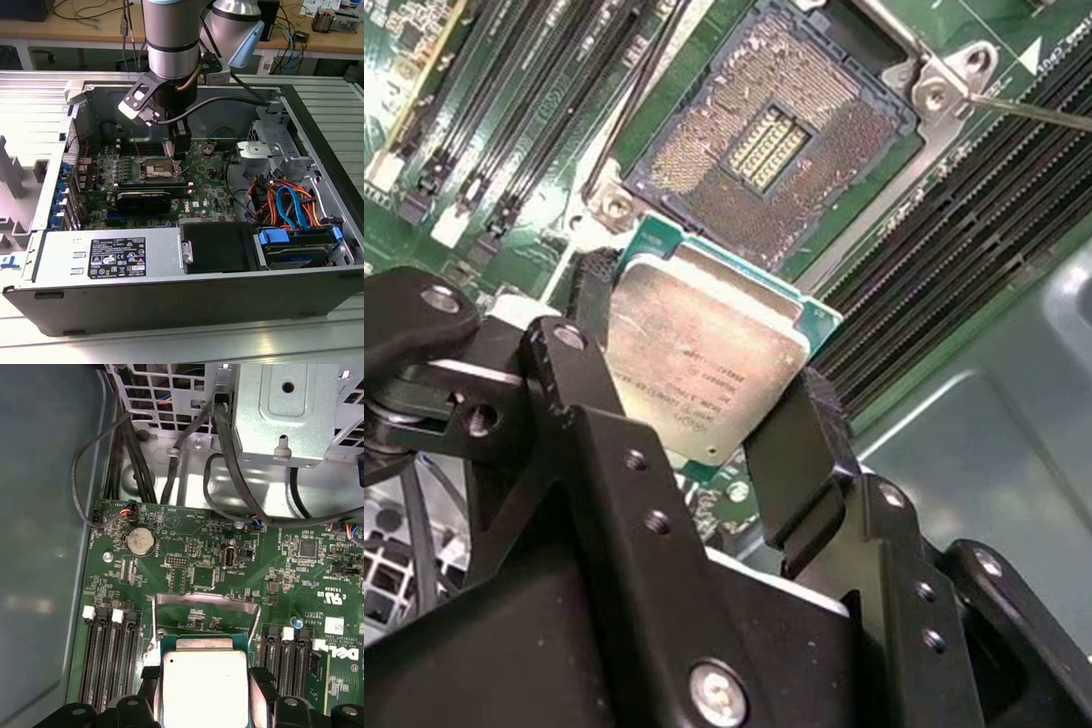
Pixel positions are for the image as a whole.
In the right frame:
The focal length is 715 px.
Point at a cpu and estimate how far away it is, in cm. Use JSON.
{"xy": [706, 358], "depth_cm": 14.8}
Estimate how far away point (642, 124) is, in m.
0.183
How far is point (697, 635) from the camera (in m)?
0.068
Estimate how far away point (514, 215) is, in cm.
19.2
